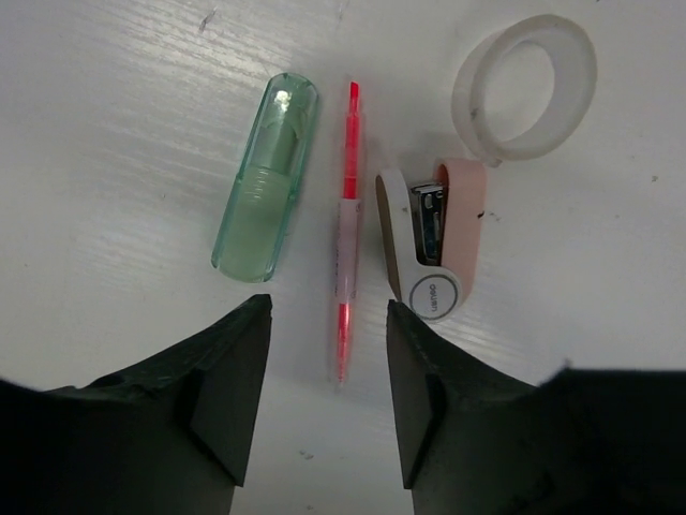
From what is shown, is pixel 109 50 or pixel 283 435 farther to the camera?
pixel 283 435

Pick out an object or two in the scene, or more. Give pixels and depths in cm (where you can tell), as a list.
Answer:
- clear ring (525, 86)
- thin pink pen (346, 231): 18.4 cm
- pink stapler (429, 236): 17.2 cm

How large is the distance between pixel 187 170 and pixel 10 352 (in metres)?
0.123

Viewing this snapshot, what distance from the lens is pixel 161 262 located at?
7.32 inches

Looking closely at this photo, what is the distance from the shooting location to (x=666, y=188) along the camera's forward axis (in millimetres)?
197

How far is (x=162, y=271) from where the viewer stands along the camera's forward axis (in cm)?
18.8

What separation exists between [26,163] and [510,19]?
201 millimetres

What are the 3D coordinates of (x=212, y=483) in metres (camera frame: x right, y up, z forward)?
(-0.027, -0.047, 0.088)

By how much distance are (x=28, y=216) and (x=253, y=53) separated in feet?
0.378

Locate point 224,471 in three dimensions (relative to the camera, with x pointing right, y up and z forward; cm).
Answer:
(-2.7, -4.8, 9.6)

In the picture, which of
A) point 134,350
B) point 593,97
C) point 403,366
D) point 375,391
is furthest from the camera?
point 375,391

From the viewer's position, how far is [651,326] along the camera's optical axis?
8.80 inches

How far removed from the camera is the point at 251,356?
0.394 ft

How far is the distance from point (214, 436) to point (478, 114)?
0.141 meters

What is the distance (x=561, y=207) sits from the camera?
19.5cm

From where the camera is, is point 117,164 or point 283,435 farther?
point 283,435

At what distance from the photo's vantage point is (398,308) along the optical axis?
0.129 metres

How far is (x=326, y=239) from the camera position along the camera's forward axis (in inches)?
7.46
